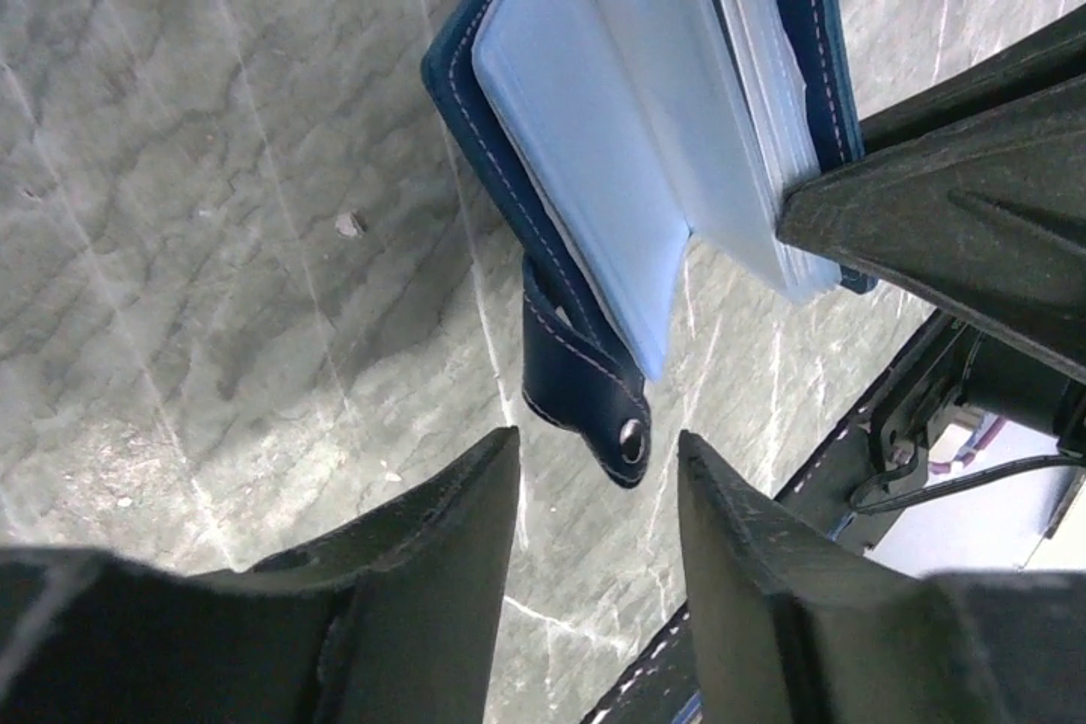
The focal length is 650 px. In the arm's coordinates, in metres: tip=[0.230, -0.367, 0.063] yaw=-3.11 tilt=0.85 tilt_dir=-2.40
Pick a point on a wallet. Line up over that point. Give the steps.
Wallet: at (646, 113)
Spot straight below the gripper: (486, 376)
Offset right in the image: about 0.017 m
Offset up in the image: about 0.070 m
Image right, in the arm's axes = (cos(yaw), sin(yaw)) = (cos(-3.11), sin(-3.11)) = (-1.000, -0.032)
Image up, in the arm's axes = (-sin(yaw), cos(yaw)) = (0.032, -1.000)
Move = offset right * image right + offset up * image up = 0.017 * (-1.000, -0.032) + 0.070 * (0.032, -1.000) = (-0.015, -0.071) m
Target = tip + move = (0.230, -0.367) + (-0.015, -0.071) = (0.215, -0.438) m
Length of the move = sqrt((-0.015)^2 + (-0.071)^2) = 0.073 m
Lined up to begin with (within 0.02 m)? 0.073 >= 0.02, so no
